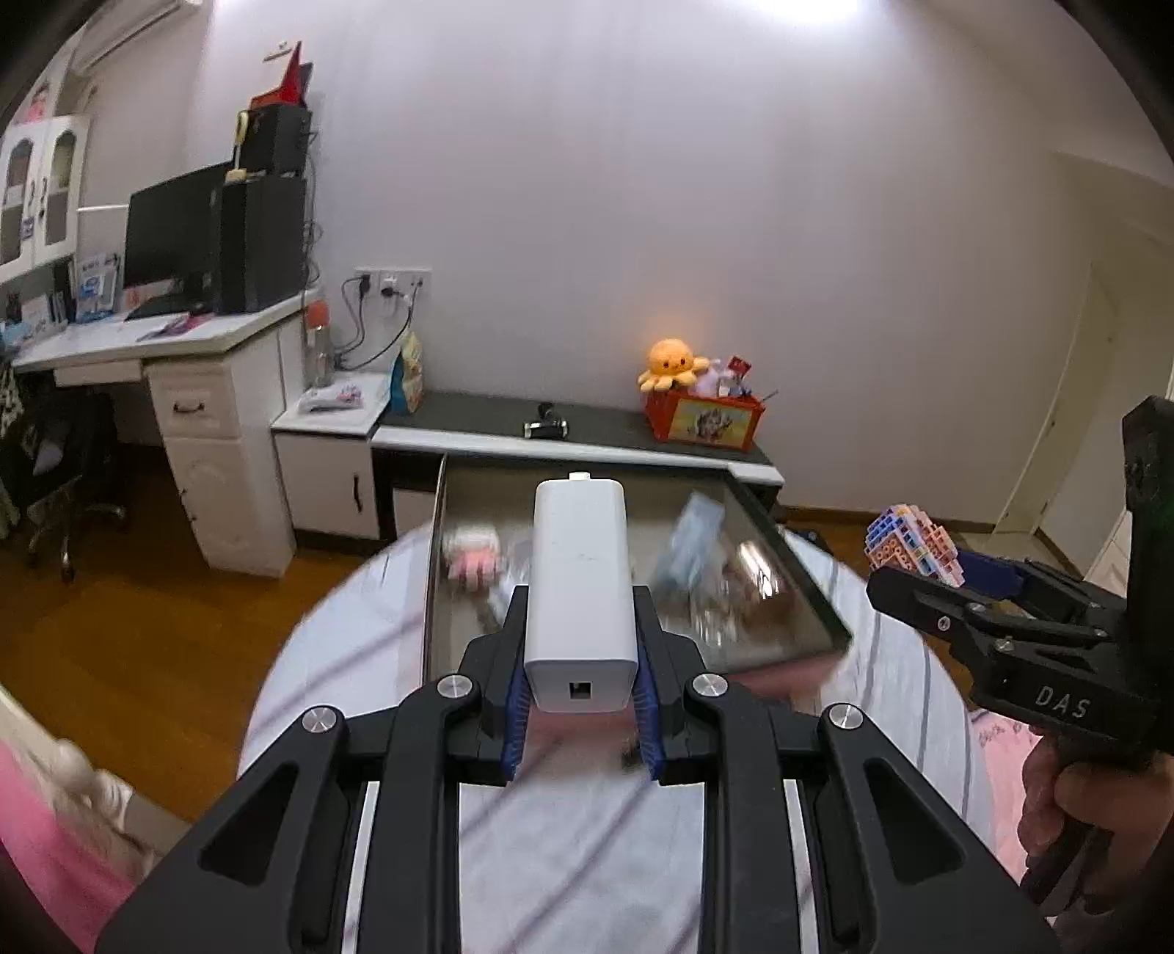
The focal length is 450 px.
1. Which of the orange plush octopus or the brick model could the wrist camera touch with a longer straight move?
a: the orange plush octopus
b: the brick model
a
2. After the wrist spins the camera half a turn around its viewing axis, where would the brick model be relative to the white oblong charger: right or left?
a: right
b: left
b
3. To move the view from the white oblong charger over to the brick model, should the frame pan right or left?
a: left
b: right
b
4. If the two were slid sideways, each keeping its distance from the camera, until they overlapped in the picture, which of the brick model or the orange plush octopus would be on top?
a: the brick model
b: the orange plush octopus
a
